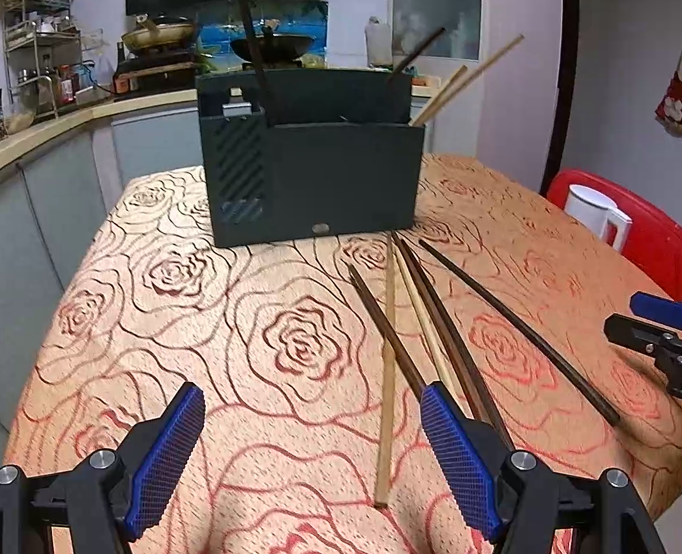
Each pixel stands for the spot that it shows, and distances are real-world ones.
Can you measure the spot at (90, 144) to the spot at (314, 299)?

1.12 m.

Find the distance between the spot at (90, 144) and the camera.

0.91 m.

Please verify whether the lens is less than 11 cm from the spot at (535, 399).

No.

